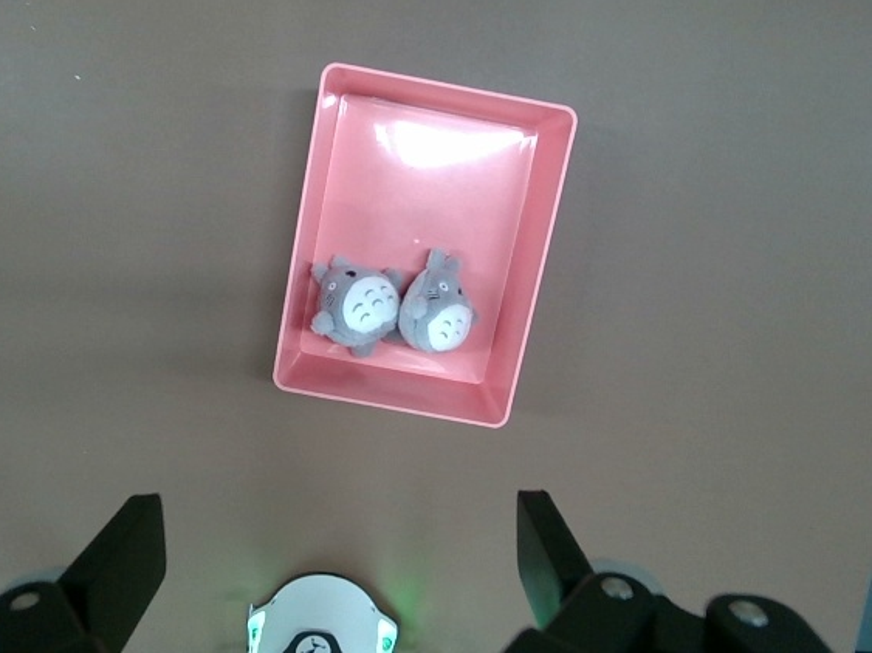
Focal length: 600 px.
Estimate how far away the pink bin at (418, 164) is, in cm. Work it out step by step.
Physical size: about 24.8 cm
Edges: (298, 224), (540, 270)
Size in pixels = sqrt((540 - 298)^2 + (270 - 224)^2) = 246 px
Depth = focal length * physical size / size in pixels = 600 * 24.8 / 246 = 60.5 cm
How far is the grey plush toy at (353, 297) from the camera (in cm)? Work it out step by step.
Physical size: about 8.6 cm
Edges: (342, 344), (361, 266)
Size in pixels = sqrt((361 - 342)^2 + (344 - 266)^2) = 80 px
Depth = focal length * physical size / size in pixels = 600 * 8.6 / 80 = 64.5 cm
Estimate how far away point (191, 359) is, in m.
0.708
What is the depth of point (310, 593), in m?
0.727
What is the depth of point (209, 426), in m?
0.723
